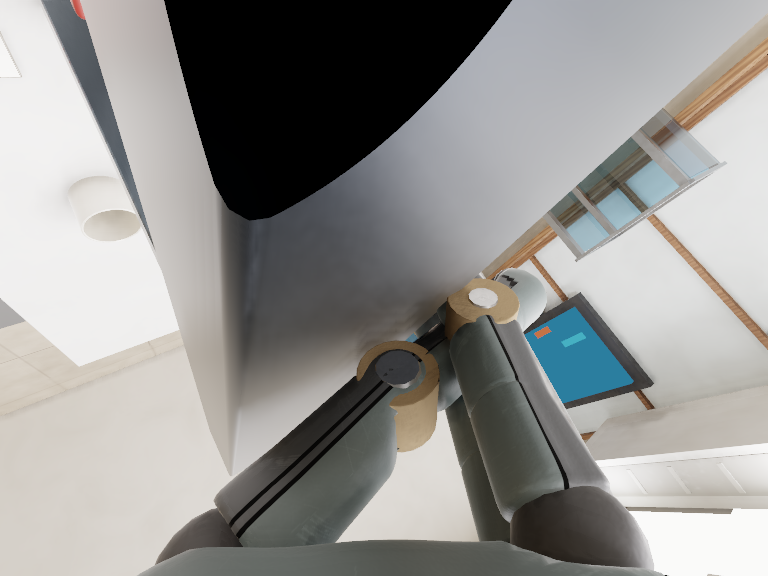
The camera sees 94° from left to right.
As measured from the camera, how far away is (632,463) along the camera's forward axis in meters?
2.50

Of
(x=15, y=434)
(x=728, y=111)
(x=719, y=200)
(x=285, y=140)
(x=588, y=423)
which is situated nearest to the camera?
(x=285, y=140)

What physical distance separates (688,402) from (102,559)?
4.29 metres

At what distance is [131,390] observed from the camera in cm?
290.0

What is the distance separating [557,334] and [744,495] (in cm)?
155.7

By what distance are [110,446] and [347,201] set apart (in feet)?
11.68

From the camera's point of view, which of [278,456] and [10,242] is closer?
[278,456]

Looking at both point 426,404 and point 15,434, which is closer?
point 426,404

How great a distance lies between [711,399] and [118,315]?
3.50 m

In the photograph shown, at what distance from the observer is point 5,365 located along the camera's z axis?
2.12 meters

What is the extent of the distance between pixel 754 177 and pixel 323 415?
304.1 cm

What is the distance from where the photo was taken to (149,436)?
9.183 feet

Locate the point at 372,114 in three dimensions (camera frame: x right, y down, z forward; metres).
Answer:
(-0.002, -0.033, 0.069)

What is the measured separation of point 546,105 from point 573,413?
4297mm

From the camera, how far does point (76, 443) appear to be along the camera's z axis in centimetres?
263.0

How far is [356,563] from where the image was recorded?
40 mm

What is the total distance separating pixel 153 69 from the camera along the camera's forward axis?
1.9cm

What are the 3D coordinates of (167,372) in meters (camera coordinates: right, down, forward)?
(-1.830, 0.714, 3.050)

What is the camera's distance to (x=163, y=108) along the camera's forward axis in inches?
0.81

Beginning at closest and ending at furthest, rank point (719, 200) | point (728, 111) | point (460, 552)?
point (460, 552) → point (728, 111) → point (719, 200)

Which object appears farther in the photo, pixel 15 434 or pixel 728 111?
pixel 15 434

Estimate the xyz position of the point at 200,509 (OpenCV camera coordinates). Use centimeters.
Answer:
(-137.2, 165.6, 269.6)

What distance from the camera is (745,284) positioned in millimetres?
2286
